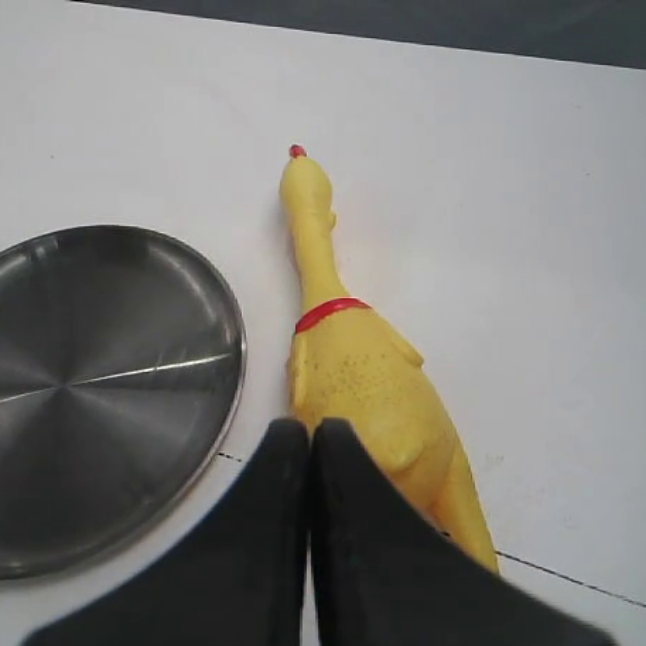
Q: How far the fingers are from the plate near 47,397? I need it in m.
A: approximately 0.397 metres
Q: how far forward must the claw go to be level with the chicken near 359,371
I need it in m.
A: approximately 0.239 metres
Q: State the lateral offset of the chicken near 359,371 with respect to the gripper tips. I need it in m.
A: 0.034 metres right
